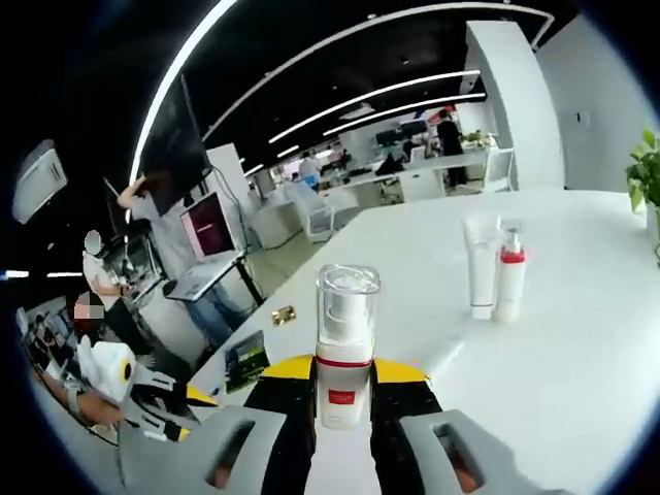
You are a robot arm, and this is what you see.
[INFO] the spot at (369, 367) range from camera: 9.9 centimetres
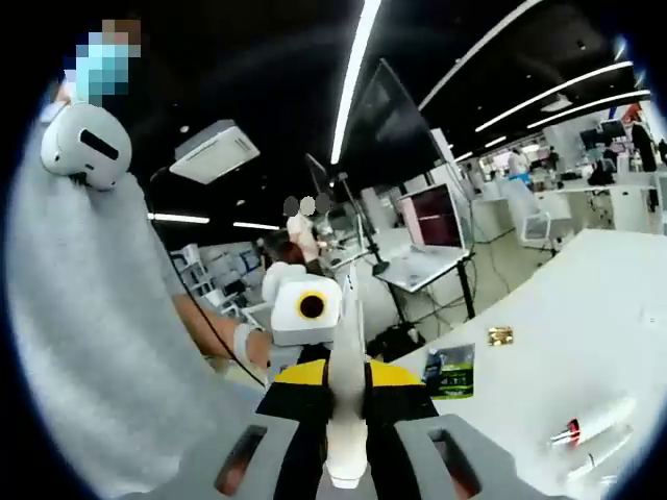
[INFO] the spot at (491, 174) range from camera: 400.1 centimetres
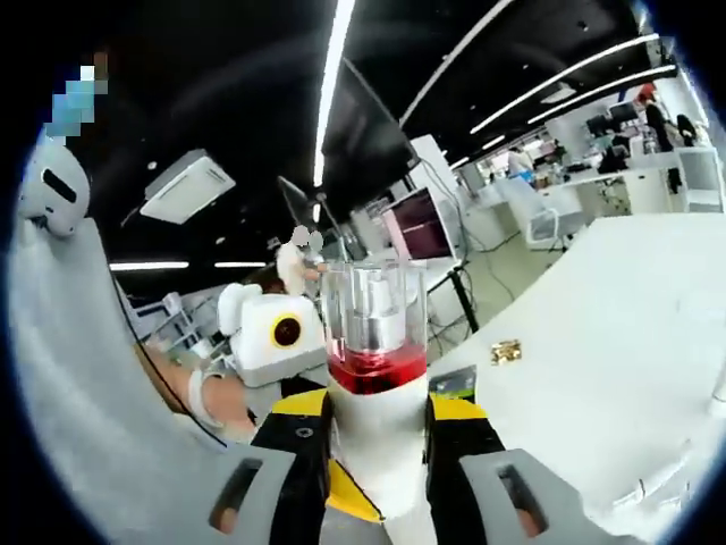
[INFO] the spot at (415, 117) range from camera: 347.2 centimetres
